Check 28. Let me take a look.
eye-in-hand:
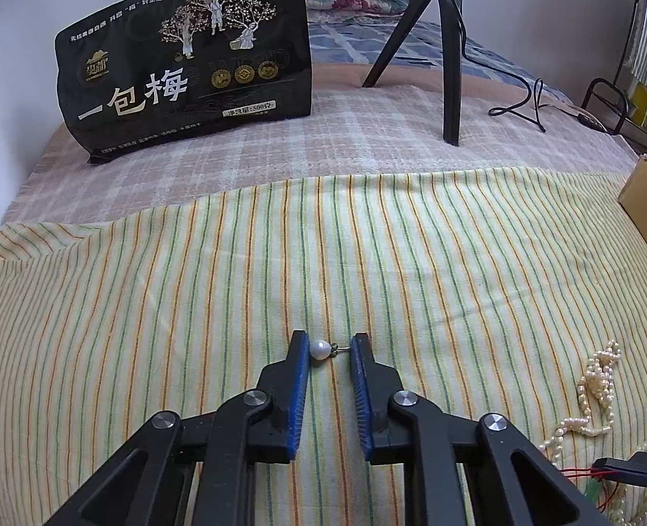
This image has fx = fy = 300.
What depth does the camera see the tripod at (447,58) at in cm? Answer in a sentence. Relative to the camera, the tripod at (447,58) sits at a depth of 20.1 centimeters.
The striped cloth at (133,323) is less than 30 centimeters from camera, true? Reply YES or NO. YES
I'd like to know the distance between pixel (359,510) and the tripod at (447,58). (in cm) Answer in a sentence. The estimated distance from the tripod at (447,58) to pixel (359,510) is 31.4 centimeters.
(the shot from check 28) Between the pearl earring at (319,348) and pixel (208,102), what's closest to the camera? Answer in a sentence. Of the pearl earring at (319,348) and pixel (208,102), nearest the camera position is the pearl earring at (319,348).
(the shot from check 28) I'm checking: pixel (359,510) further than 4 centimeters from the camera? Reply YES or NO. YES
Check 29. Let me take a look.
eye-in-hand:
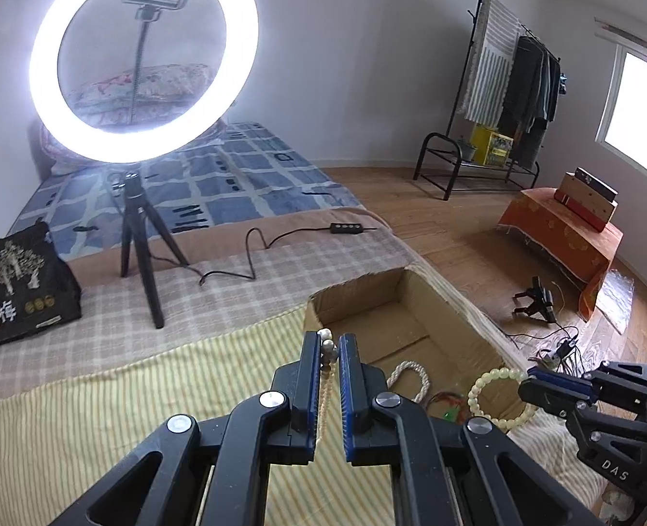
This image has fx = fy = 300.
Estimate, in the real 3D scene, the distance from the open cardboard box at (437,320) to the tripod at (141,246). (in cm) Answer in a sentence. A string stretched from the open cardboard box at (437,320) to the tripod at (141,246) would measure 40.6 centimeters.
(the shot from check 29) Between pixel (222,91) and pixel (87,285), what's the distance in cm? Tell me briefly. The estimated distance from pixel (87,285) to pixel (222,91) is 36.7 centimeters.
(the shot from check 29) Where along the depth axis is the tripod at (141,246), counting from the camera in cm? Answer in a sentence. Seen from the camera, the tripod at (141,246) lies at a depth of 32.7 centimeters.
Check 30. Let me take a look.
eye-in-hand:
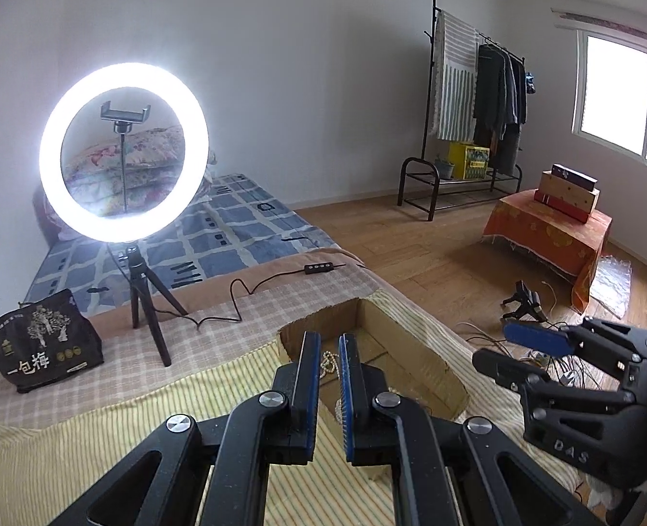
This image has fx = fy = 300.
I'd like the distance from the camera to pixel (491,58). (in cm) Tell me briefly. Pixel (491,58) lies at roughly 155.2 centimeters from the camera.
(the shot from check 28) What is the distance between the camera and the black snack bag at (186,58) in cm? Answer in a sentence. The camera is separated from the black snack bag at (186,58) by 18.3 centimeters.
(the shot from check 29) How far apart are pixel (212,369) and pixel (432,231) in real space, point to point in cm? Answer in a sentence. Measured in 3D, the distance from pixel (212,369) to pixel (432,231) is 128.9 centimeters.
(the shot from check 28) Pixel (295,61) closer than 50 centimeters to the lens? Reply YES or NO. YES
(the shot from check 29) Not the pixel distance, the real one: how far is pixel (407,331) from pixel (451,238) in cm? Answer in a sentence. A straight line from pixel (407,331) to pixel (451,238) would be 110.5 centimeters long.
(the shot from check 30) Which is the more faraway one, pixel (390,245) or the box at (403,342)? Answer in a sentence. Given pixel (390,245) and the box at (403,342), the farther one from the lens is pixel (390,245).
